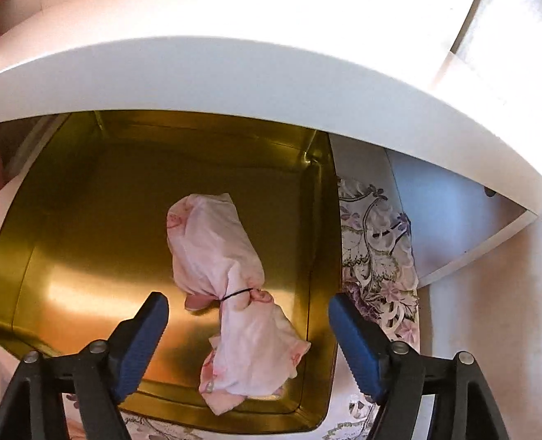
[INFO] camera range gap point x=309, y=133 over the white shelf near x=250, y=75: 20 cm
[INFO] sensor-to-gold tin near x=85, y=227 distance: 20 cm
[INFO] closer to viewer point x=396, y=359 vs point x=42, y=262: Point x=396, y=359
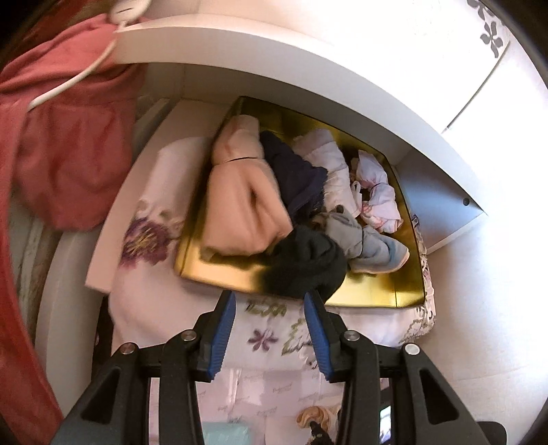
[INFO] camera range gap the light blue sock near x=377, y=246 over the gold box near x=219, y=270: 3 cm
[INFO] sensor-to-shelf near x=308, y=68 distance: 10 cm
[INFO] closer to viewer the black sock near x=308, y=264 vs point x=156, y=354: Point x=156, y=354
